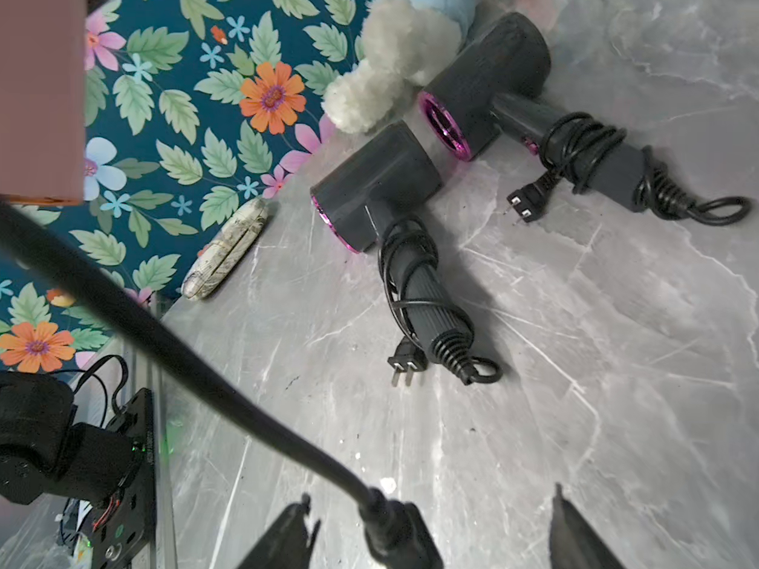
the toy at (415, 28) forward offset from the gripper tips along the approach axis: 39.9 cm
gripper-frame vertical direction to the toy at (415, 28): up
